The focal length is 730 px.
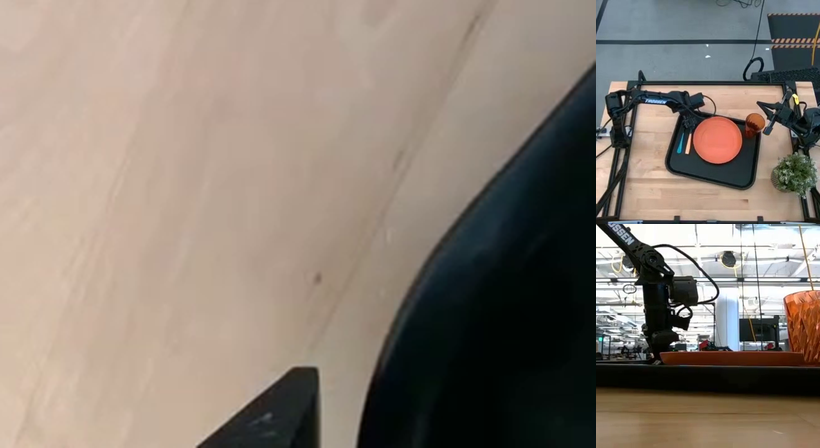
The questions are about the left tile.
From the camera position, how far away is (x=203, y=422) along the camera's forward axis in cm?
12.8

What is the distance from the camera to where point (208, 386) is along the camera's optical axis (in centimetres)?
12.7

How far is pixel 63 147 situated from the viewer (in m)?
0.131

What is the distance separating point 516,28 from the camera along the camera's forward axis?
104mm

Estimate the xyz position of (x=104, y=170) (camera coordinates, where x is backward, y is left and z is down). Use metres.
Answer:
(-0.129, 0.033, -0.009)

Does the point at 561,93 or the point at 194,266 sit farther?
the point at 194,266

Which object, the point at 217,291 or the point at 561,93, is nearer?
the point at 561,93

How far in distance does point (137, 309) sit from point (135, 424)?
22 mm

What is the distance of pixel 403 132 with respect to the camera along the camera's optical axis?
111 mm

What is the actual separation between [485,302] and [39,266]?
0.082 metres

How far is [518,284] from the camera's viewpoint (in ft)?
0.321

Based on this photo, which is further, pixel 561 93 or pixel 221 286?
pixel 221 286

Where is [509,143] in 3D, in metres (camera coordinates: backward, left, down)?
(-0.106, -0.031, -0.012)

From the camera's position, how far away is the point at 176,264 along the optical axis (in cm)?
12.6

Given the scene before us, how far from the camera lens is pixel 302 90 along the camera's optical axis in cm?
11.6

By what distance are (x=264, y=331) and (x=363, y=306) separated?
18 millimetres

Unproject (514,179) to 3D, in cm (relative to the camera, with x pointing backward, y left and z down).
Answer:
(-9.8, -2.9, -0.6)

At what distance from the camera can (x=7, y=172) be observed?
0.136 metres

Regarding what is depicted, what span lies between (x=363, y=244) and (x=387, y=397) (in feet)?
0.085

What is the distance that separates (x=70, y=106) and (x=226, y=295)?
0.042 meters
